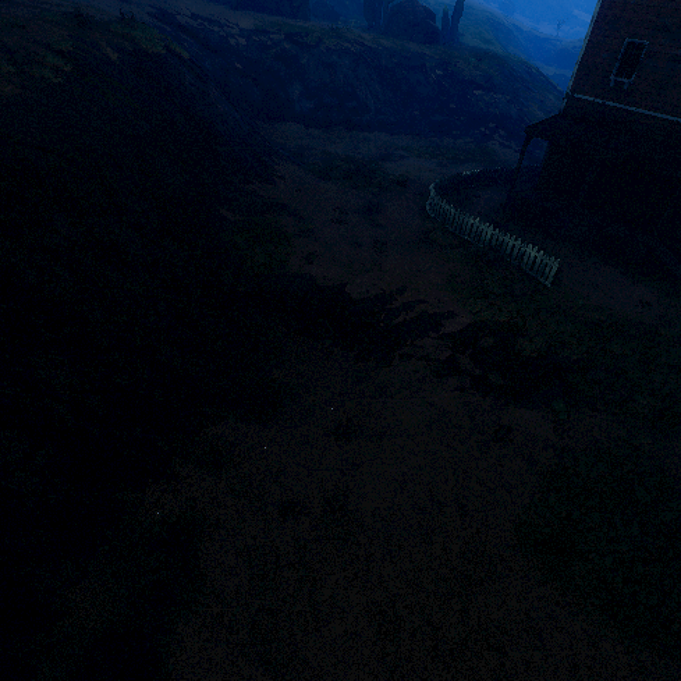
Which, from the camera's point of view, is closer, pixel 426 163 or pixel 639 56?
pixel 639 56

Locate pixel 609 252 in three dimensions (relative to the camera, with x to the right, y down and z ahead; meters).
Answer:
(10.70, -3.49, 16.74)

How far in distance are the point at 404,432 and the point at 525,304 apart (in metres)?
6.13

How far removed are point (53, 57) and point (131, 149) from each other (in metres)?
3.94

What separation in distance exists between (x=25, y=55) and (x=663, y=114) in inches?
829

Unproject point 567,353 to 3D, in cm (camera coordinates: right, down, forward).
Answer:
(688, 37, 1291)

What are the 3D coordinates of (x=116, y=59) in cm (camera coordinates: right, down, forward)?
(-766, -975, 1584)

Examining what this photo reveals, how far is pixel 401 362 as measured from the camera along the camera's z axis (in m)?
13.0

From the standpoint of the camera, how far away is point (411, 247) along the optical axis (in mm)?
16303

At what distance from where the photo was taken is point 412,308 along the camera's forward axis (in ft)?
45.7

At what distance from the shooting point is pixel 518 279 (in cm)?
1520

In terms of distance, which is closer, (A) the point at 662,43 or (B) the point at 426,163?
(A) the point at 662,43

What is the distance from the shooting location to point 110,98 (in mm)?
14132

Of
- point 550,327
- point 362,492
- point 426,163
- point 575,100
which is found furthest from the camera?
point 426,163

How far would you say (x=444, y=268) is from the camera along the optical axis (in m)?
15.3

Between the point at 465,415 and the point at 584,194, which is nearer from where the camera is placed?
the point at 465,415

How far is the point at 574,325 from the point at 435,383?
17.1 feet

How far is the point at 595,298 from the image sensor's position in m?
14.7

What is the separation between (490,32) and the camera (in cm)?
6125

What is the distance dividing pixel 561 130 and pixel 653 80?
11.1 feet

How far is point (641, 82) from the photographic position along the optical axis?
15.7 metres

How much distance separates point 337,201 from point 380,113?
16.2 meters

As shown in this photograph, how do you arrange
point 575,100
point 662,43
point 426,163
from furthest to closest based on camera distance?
point 426,163 → point 575,100 → point 662,43
